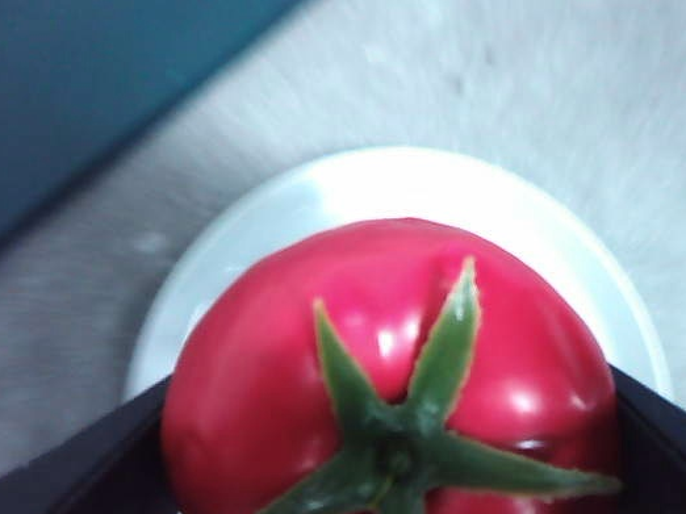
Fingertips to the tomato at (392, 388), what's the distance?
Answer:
approx. 3.4 cm
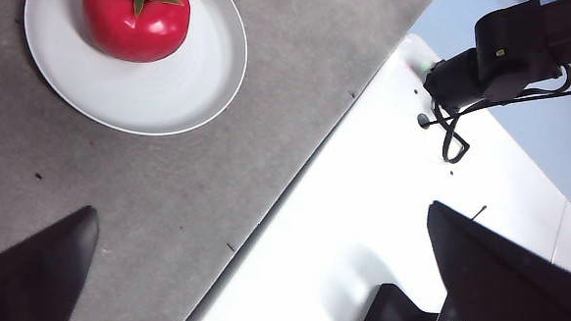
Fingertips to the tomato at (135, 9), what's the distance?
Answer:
approx. 25.4 cm
